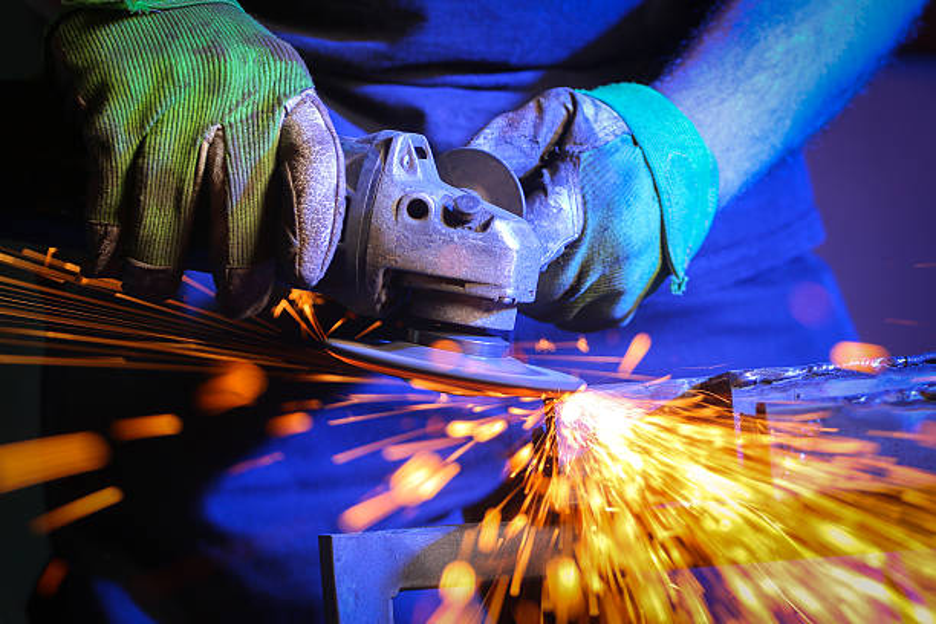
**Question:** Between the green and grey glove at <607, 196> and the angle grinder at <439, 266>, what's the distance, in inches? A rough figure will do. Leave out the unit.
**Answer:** 6

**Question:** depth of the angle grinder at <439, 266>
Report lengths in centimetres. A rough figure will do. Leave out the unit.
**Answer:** 38

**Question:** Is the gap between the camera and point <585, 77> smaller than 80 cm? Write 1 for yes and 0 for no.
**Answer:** 1

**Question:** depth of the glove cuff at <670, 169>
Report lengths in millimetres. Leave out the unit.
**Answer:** 503

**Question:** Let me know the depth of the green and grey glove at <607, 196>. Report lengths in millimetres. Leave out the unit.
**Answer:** 496

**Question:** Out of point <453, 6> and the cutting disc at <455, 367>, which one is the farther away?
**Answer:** point <453, 6>

